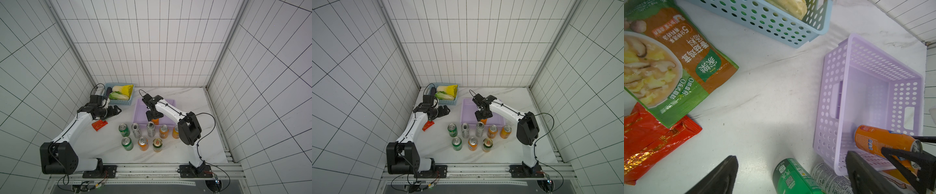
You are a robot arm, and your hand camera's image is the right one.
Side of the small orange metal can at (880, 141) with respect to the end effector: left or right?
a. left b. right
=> b.
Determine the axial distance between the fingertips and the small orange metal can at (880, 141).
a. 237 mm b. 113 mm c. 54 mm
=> b.
